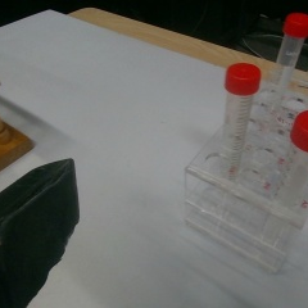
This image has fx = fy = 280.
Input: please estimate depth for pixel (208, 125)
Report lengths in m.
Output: About 0.318 m.
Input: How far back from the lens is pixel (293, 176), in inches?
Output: That's 5.7 in.
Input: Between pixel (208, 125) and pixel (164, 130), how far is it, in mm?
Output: 51 mm or so.
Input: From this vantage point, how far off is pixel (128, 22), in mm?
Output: Its depth is about 584 mm.
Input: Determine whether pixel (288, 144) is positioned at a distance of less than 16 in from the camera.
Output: yes
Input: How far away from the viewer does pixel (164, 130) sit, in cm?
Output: The camera is 31.7 cm from pixel (164, 130).
